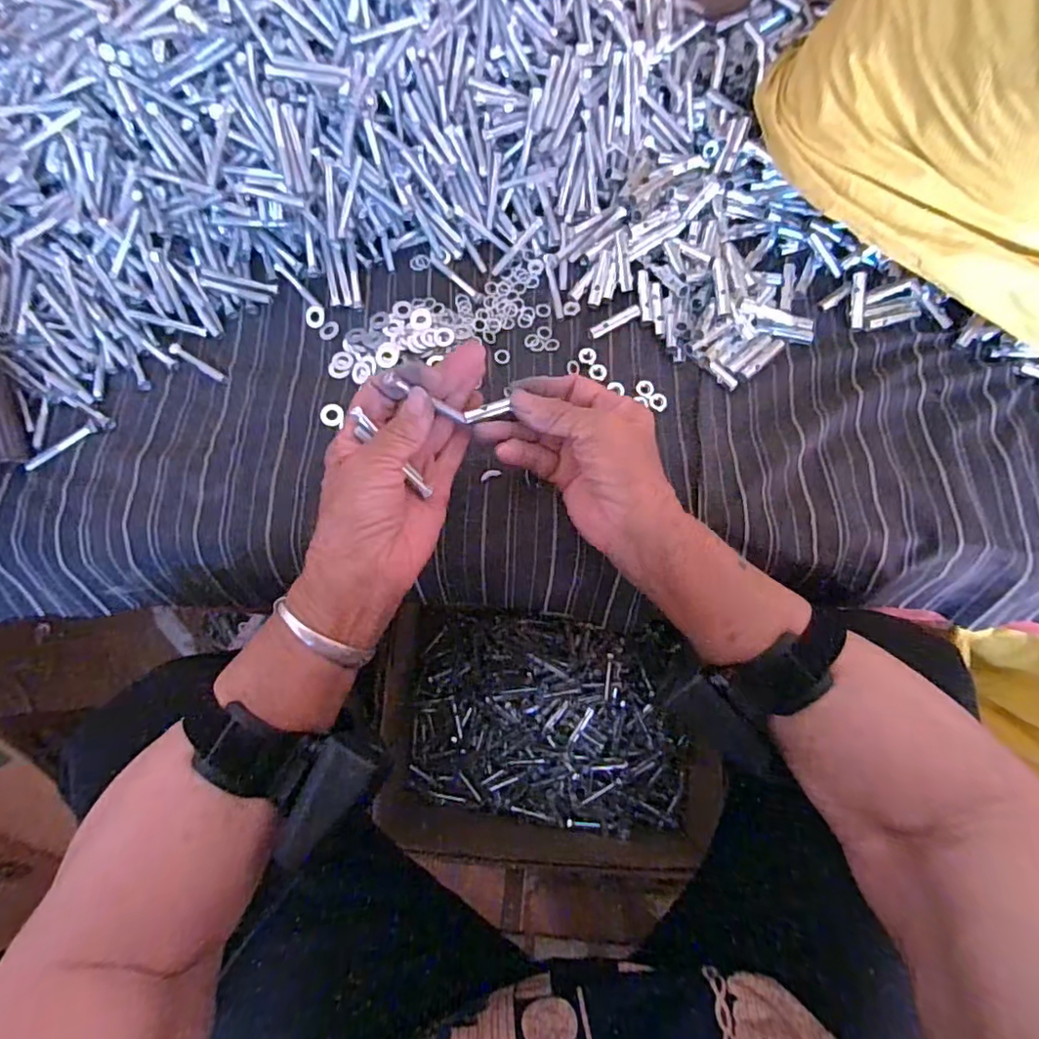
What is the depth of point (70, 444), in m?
0.419
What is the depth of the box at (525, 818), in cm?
72.2
